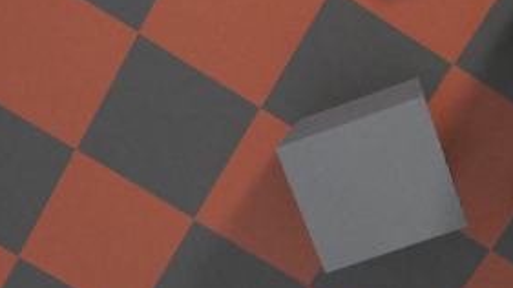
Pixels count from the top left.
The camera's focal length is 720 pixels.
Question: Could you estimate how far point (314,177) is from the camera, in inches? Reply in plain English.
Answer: The distance between the lens and point (314,177) is 8.4in.

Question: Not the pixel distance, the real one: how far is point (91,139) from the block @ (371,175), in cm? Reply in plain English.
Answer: The real-world distance between point (91,139) and the block @ (371,175) is approximately 11.4cm.

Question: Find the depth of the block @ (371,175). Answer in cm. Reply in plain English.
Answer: Looking through the camera, the block @ (371,175) is about 21.0cm away.

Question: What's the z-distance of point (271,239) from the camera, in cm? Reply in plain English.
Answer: The range from the camera to point (271,239) is 27.1cm.

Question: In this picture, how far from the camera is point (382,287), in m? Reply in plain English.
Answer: Along the camera's viewing axis, point (382,287) is 0.267m out.

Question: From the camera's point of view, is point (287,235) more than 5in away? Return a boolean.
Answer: true

